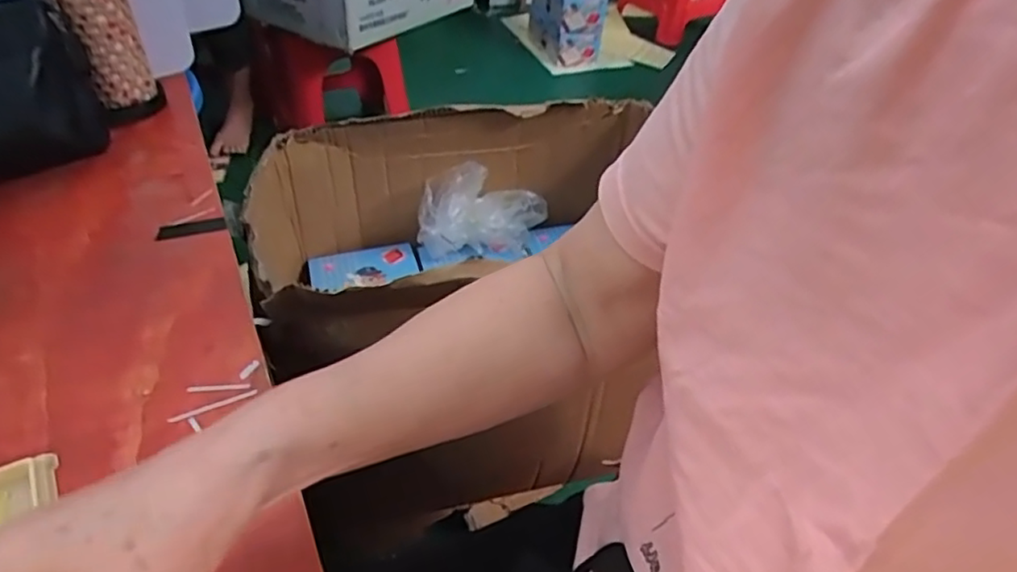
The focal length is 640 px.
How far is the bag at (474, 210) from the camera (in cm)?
86.0
